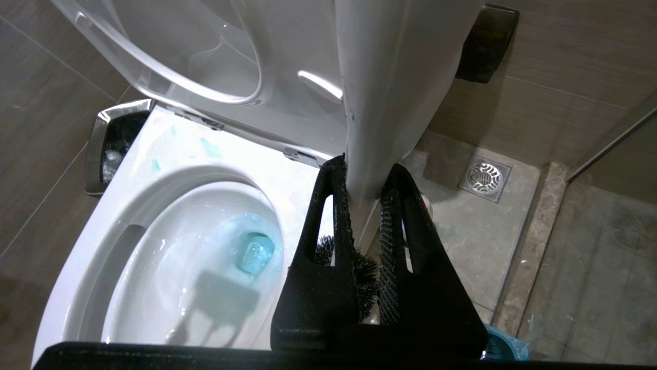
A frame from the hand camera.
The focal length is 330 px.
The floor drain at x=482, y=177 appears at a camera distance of 0.823 m.
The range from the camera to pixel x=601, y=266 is 0.687 m.
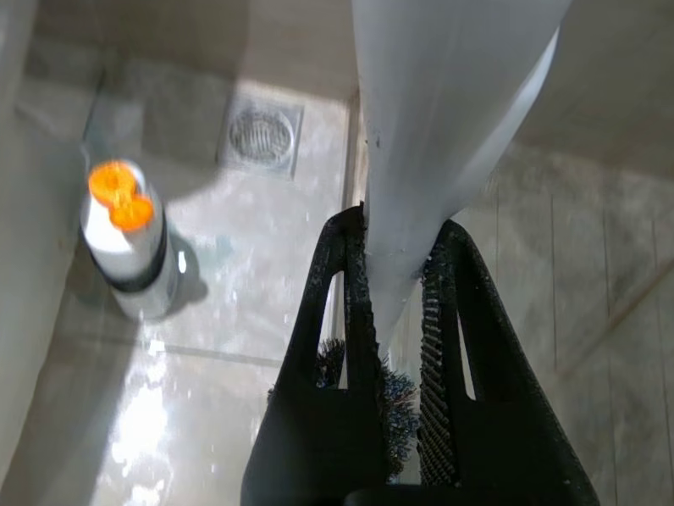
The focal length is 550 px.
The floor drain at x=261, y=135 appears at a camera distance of 0.712 m.
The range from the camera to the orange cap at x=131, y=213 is 0.371 m.
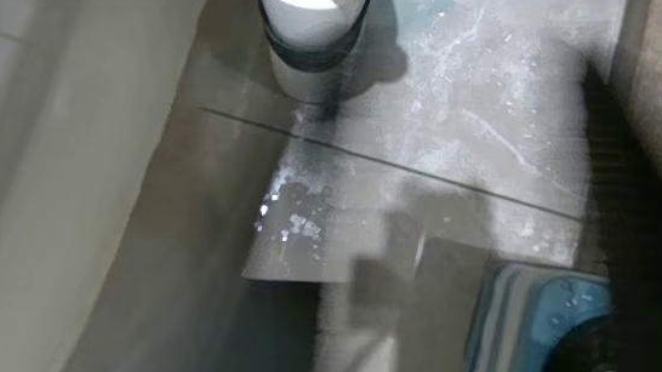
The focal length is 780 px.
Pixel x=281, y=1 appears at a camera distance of 0.349 m.
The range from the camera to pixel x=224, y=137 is 0.560 m.
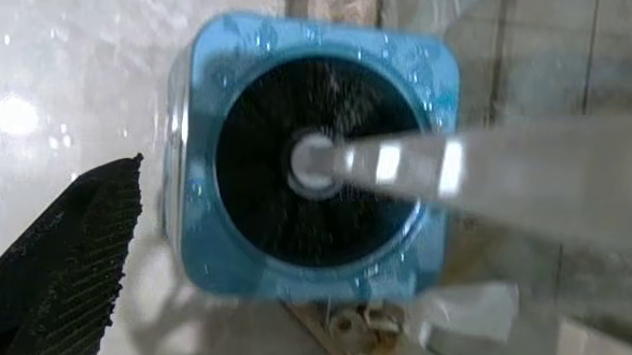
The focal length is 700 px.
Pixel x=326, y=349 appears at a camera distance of 0.448 m.
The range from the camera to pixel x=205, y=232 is 0.247 m.
